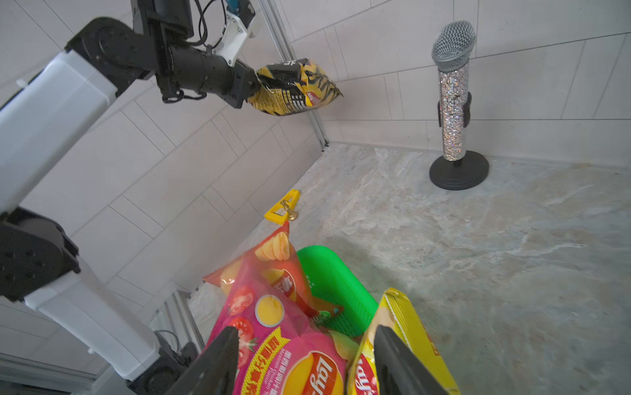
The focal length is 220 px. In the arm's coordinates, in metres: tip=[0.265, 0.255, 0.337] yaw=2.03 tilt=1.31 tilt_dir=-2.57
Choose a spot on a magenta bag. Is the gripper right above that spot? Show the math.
Magenta bag: at (272, 342)
Where the gripper would land: below the picture
Offset right in the picture: about -0.125 m
Offset up in the picture: about 0.066 m
Picture right, in the arm's axes = (cos(yaw), sin(yaw)) = (cos(2.03), sin(2.03)) = (-0.443, 0.896)
Picture up, in the arm's axes = (-sin(yaw), cos(yaw)) = (-0.896, -0.443)
Move = offset right * picture right + offset up * picture up = -0.125 * (-0.443, 0.896) + 0.066 * (-0.896, -0.443) = (-0.004, -0.141) m
Goal = tip + move = (0.265, 0.255) + (-0.004, -0.141) = (0.261, 0.114) m
Distance to move = sqrt((-0.004)^2 + (-0.141)^2) = 0.141 m
Lined up (within 0.02 m)? 0.141 >= 0.02, so no
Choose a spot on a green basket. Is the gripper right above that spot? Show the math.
Green basket: at (327, 273)
Where the gripper would land: below the picture
Offset right in the picture: about -0.077 m
Offset up in the picture: about 0.205 m
Picture right, in the arm's axes = (cos(yaw), sin(yaw)) = (cos(2.03), sin(2.03)) = (-0.443, 0.896)
Picture up, in the arm's axes = (-sin(yaw), cos(yaw)) = (-0.896, -0.443)
Move = offset right * picture right + offset up * picture up = -0.077 * (-0.443, 0.896) + 0.205 * (-0.896, -0.443) = (-0.150, -0.160) m
Goal = tip + move = (0.265, 0.255) + (-0.150, -0.160) = (0.115, 0.095) m
Distance to move = sqrt((-0.150)^2 + (-0.160)^2) = 0.219 m
Lined up (within 0.02 m)? 0.219 >= 0.02, so no
